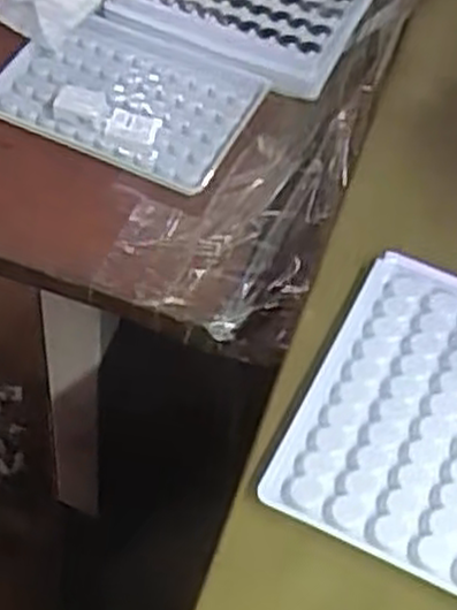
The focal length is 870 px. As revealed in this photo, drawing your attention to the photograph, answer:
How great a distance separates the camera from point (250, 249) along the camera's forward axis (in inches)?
16.99

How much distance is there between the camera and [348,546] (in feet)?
0.966

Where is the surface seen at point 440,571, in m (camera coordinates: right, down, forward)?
(0.072, 0.091, 0.292)

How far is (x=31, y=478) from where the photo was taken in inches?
41.32

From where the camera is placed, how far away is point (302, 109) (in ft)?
1.607

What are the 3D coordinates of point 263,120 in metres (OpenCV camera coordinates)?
(0.017, -0.094, 0.483)

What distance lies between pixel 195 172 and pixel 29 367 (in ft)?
2.036

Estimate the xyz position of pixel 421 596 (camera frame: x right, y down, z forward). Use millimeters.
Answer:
(65, 98, 287)

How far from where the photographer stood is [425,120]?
16.85 inches

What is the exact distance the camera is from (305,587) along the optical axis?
0.286 meters

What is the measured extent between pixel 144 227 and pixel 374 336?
139 millimetres

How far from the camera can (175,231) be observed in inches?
17.04

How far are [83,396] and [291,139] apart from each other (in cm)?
25.3

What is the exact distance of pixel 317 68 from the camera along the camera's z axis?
1.592 feet

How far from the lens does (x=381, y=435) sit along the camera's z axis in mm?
322

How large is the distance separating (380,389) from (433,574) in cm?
7.4
